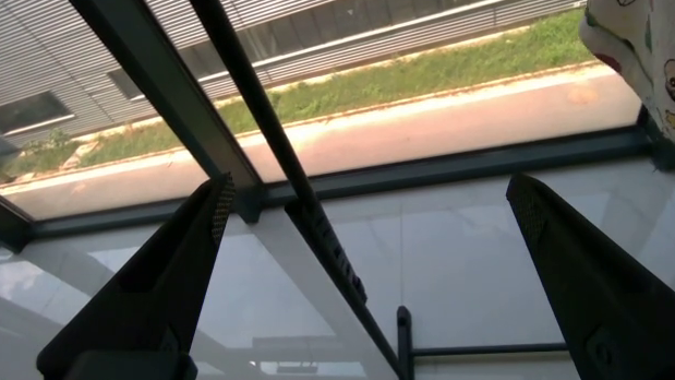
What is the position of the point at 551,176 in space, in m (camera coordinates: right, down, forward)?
(0.682, -0.044, 1.126)

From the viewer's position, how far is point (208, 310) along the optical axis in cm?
123.6

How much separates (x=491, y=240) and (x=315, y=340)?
24.21 inches

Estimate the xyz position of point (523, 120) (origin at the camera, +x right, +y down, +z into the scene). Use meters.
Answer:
(0.632, -0.235, 1.199)

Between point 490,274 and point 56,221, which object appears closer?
point 490,274

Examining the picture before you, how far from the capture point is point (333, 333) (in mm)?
1081

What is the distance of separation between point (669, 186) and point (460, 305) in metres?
0.683

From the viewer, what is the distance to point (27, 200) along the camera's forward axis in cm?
165.4

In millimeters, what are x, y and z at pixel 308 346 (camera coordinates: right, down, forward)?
(-89, 478, 1083)

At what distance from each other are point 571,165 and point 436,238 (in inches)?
19.37

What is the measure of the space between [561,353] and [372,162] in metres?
0.809

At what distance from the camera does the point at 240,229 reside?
4.574ft

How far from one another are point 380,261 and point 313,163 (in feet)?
1.549

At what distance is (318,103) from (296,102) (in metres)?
0.080

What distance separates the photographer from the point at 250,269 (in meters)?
1.285

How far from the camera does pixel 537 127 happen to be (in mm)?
1197

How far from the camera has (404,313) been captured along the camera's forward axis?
1014 millimetres

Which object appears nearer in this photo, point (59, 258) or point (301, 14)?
point (301, 14)

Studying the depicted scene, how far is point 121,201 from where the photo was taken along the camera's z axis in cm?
160.4

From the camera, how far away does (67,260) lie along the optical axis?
5.208 ft

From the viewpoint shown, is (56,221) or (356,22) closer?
(356,22)
